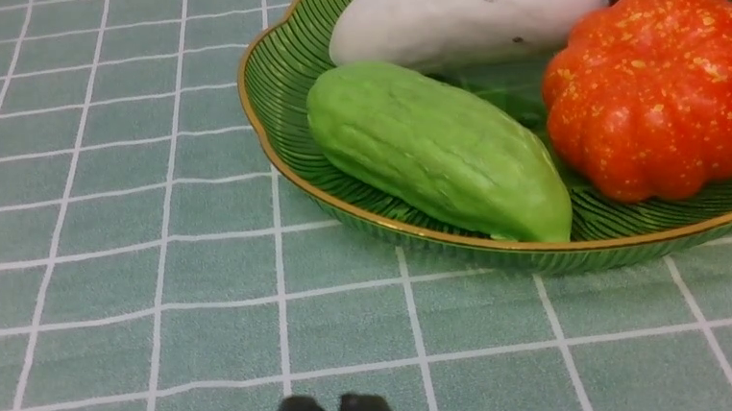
The distance from the camera to pixel 445,128 is 32 cm.
The distance from the camera to pixel 518,277 is 32 cm.
The distance from the camera to pixel 396,38 is 39 cm.
The distance from the camera to pixel 89,349 is 31 cm.
